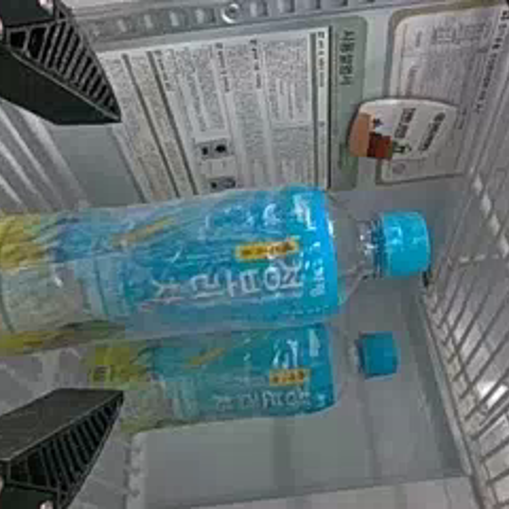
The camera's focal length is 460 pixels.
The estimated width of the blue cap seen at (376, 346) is 2.5 cm.
